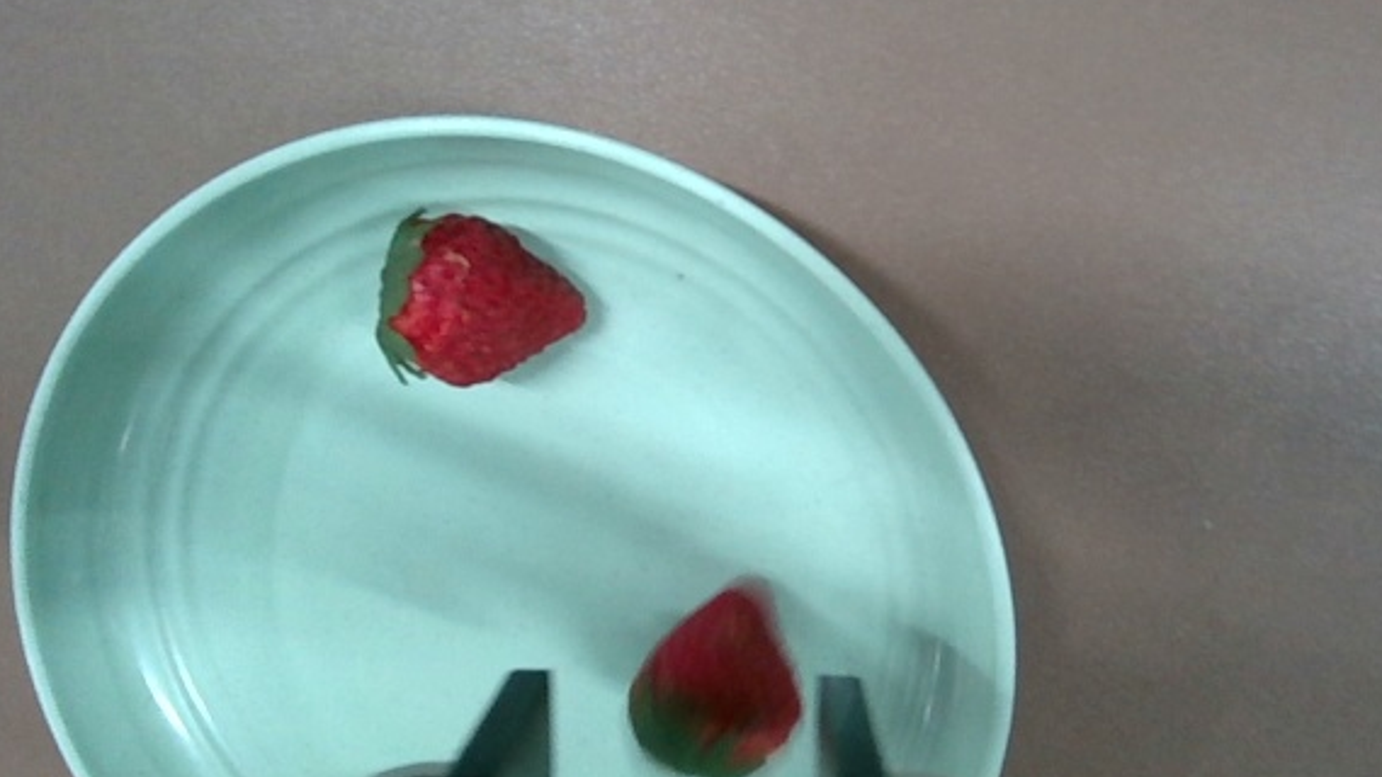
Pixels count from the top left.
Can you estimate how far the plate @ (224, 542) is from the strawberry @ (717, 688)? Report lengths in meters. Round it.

0.11

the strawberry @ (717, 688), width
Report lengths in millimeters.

35

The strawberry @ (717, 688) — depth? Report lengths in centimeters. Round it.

18

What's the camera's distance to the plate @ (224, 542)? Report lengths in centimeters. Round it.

20

